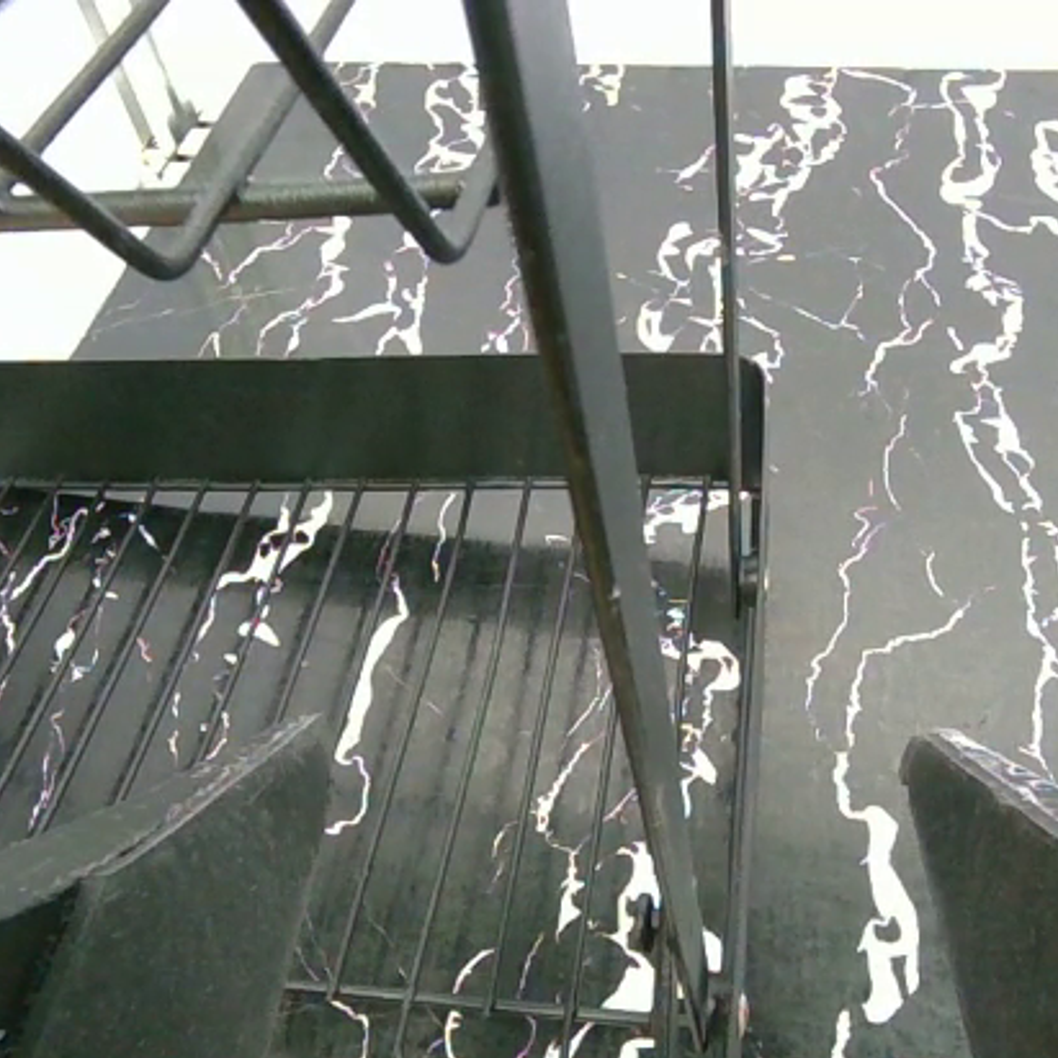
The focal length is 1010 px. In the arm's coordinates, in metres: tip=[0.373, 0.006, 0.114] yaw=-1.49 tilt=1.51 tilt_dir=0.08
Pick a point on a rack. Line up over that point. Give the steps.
Rack: at (3, 495)
Where the gripper would land: (645, 975)
Offset right in the picture: about -0.209 m
Offset up in the picture: about 0.154 m
Picture right, in the arm's axes = (cos(yaw), sin(yaw)) = (cos(-1.49), sin(-1.49)) = (0.081, -0.997)
Picture up, in the arm's axes = (-sin(yaw), cos(yaw)) = (0.997, 0.081)
Move = offset right * picture right + offset up * picture up = -0.209 * (0.081, -0.997) + 0.154 * (0.997, 0.081) = (0.137, 0.221) m
Target = tip + move = (0.373, 0.006) + (0.137, 0.221) = (0.510, 0.227) m
Length of the move = sqrt(0.137^2 + 0.221^2) = 0.260 m
Lined up already (within 0.02 m)? 0.260 >= 0.02, so no
